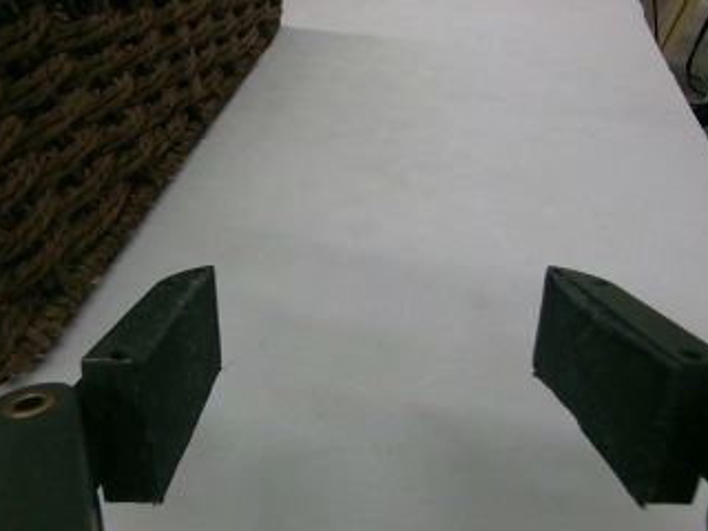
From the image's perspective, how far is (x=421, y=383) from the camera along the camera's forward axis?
133 mm

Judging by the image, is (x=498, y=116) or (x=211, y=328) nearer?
(x=211, y=328)

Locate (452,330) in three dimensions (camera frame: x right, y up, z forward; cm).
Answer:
(2.9, -2.0, 14.6)

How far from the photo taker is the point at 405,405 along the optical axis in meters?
0.129

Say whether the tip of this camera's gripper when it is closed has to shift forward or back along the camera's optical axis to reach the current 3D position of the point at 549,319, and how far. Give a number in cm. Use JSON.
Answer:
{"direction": "back", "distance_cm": 2.1}

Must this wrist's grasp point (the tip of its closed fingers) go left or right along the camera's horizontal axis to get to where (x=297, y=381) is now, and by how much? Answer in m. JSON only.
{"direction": "left", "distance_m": 0.021}

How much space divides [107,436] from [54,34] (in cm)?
10.7

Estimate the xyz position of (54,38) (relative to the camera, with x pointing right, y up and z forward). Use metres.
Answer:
(-0.076, 0.058, 0.119)

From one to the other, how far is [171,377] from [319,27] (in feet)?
0.899

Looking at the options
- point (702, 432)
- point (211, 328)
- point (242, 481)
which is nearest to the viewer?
point (702, 432)

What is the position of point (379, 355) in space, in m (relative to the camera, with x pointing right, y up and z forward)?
(0.007, -0.026, 0.139)

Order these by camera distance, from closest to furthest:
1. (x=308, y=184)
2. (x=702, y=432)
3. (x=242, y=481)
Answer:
1. (x=702, y=432)
2. (x=242, y=481)
3. (x=308, y=184)

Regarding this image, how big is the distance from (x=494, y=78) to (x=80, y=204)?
210 millimetres

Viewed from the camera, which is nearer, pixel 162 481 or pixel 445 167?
pixel 162 481

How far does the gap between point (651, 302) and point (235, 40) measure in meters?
0.204

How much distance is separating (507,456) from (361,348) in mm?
47

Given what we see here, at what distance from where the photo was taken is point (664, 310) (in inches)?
6.08

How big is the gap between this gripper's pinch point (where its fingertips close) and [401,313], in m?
0.039

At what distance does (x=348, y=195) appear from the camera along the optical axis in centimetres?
18.7

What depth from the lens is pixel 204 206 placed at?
17.9cm

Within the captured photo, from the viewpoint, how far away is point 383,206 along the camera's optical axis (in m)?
0.183

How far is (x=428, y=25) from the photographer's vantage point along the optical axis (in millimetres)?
299

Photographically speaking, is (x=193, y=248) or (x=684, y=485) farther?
(x=193, y=248)

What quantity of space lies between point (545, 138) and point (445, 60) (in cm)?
8.2

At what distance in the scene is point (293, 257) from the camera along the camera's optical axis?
0.164 meters

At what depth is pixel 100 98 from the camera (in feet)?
0.459

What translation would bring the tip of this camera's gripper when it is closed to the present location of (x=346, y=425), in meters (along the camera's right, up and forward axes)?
(-0.007, -0.035, 0.012)
